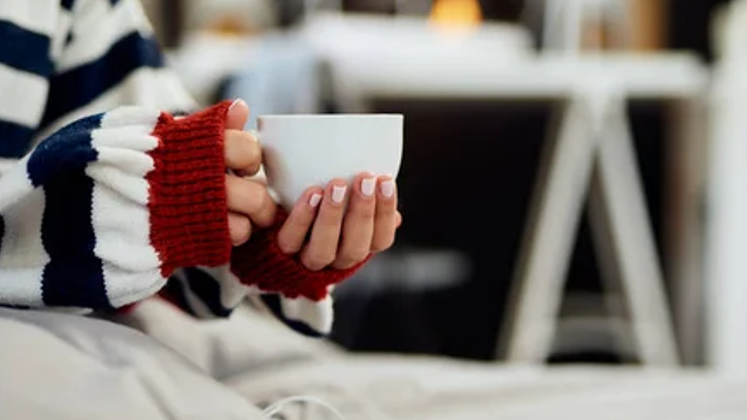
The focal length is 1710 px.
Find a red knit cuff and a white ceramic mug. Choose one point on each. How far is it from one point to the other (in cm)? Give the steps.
Red knit cuff: pixel (190, 191), depth ≈ 106.2 cm
White ceramic mug: pixel (327, 150), depth ≈ 108.7 cm
Difference in the image plane ≈ 8.9 cm
Depth difference = 108.7 - 106.2 = 2.5 cm
Straight-line distance = √(difference in the image plane² + depth difference²) = √(8.9² + 2.5²) = 9.2 cm
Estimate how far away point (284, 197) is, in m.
1.123
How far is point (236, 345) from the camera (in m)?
1.414
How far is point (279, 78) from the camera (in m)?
2.573
